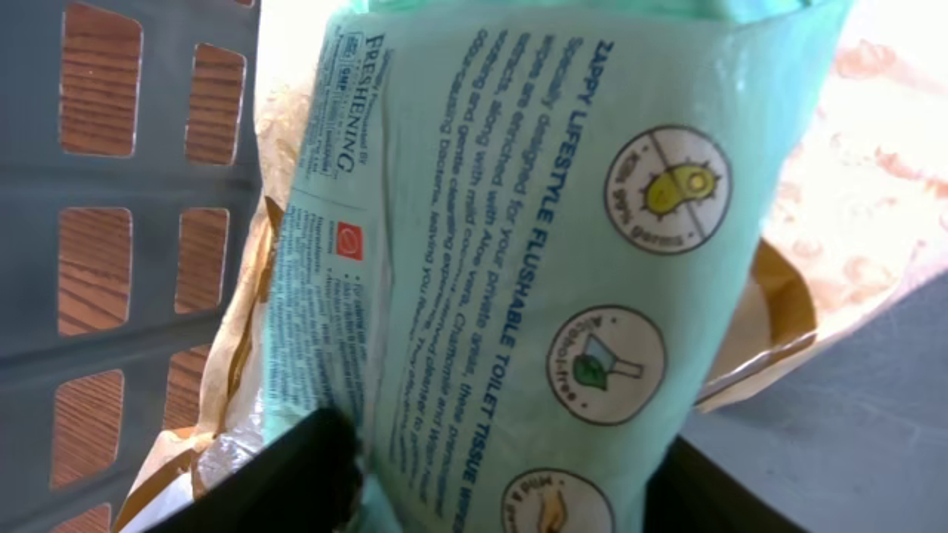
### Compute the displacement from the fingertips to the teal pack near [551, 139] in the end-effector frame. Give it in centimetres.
Right: 1.1 centimeters, then up: 6.0 centimeters, then back: 0.9 centimeters.

